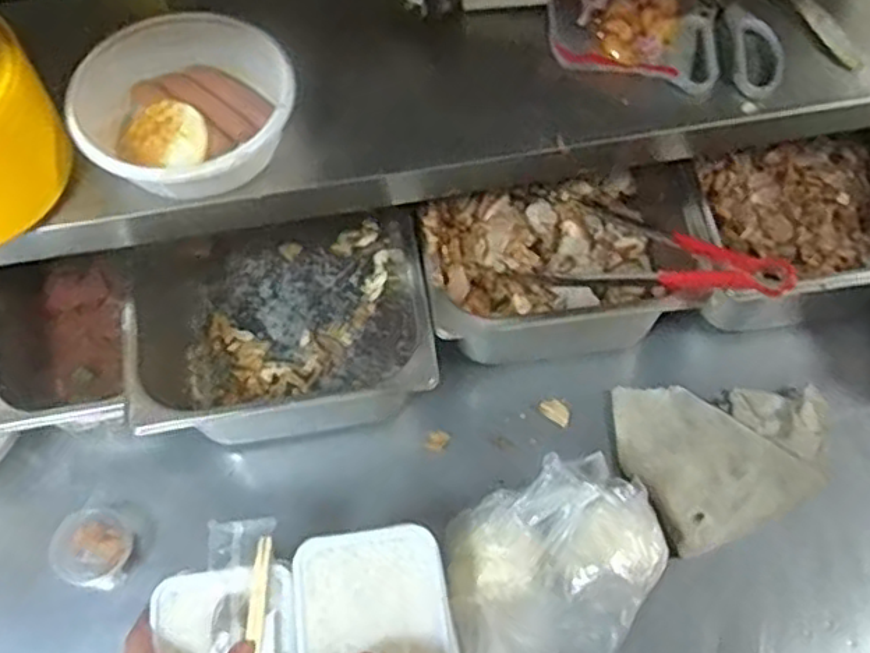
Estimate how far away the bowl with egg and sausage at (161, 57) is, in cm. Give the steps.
Edges: (63, 104), (294, 104)
Actual size ≈ 18.8 cm
Size in the image = 294 - 63 = 231 px
Focal length ≈ 810 px
Depth = focal length * actual size / size in the image = 810 * 18.8 / 231 = 65.9 cm
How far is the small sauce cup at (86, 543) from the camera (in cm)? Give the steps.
Edges: (49, 547), (135, 547)
Actual size ≈ 8.1 cm
Size in the image = 135 - 49 = 86 px
Depth = focal length * actual size / size in the image = 810 * 8.1 / 86 = 76.3 cm
